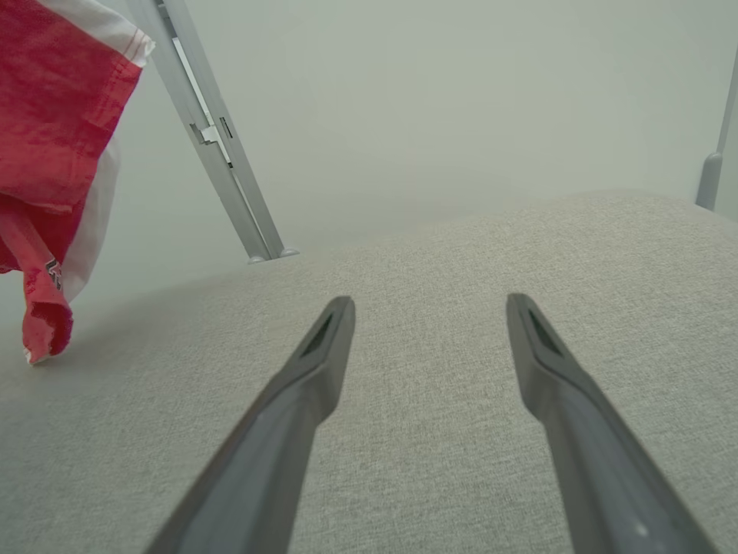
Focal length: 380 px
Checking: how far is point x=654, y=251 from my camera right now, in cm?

The camera is 28.9 cm from point x=654, y=251.

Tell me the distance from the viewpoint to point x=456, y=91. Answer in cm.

The depth is 64.3 cm.

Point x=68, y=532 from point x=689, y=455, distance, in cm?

I'd say 31.8 cm.

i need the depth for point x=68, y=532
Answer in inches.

Depth: 8.3 in.

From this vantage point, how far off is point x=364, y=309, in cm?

It's roughly 31.1 cm from the lens.

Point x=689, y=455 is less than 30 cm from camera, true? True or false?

true

